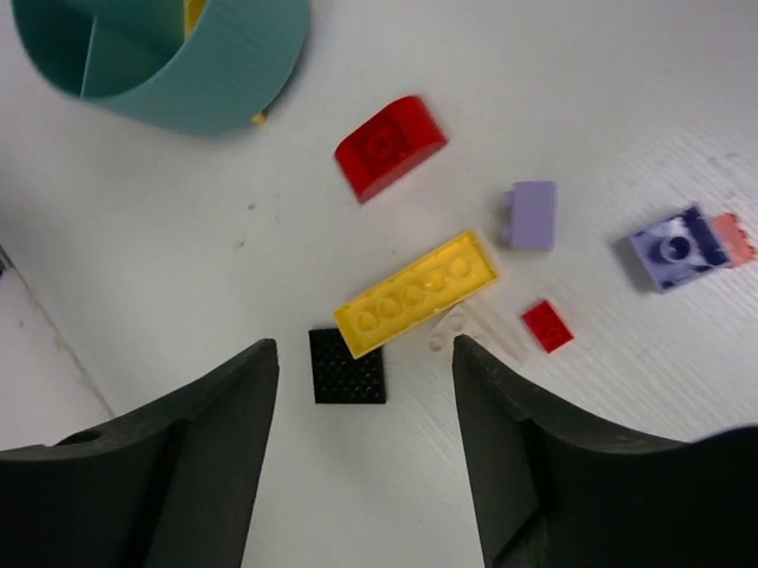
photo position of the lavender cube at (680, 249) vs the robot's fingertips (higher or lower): Higher
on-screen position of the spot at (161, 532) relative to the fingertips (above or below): Below
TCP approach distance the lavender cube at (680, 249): 7 cm
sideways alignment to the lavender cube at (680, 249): Right by 14 cm
